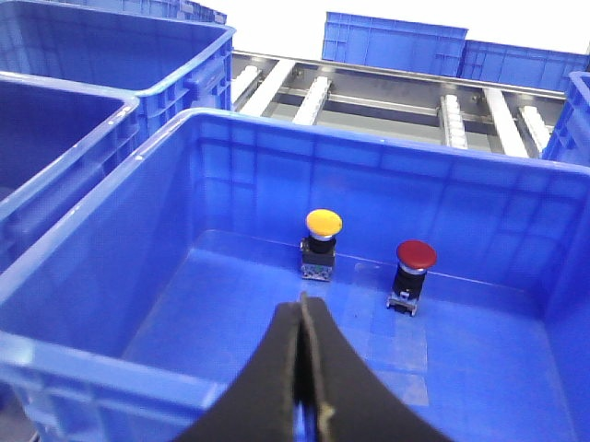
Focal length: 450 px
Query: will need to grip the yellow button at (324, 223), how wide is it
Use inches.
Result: 1.4 in
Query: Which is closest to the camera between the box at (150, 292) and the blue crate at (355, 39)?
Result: the box
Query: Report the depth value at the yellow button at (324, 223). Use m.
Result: 0.453 m
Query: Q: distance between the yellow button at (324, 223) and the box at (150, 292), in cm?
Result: 18.1 cm
